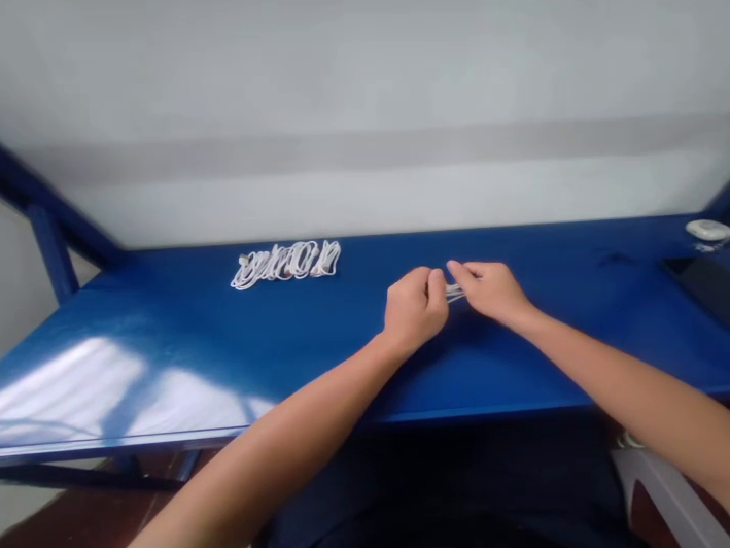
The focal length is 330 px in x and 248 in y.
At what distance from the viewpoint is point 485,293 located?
13.84 inches

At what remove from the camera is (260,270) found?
0.568 metres

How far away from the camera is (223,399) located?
88.0cm

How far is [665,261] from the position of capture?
46.0 cm

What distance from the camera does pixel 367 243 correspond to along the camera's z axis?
59.3 centimetres

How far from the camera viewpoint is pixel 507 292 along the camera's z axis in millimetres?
350

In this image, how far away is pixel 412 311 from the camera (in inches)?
13.65

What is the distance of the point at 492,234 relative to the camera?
0.570m

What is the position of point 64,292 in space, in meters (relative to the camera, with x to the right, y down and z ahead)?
(-0.479, 0.035, 0.638)

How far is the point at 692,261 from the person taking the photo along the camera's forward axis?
449 millimetres
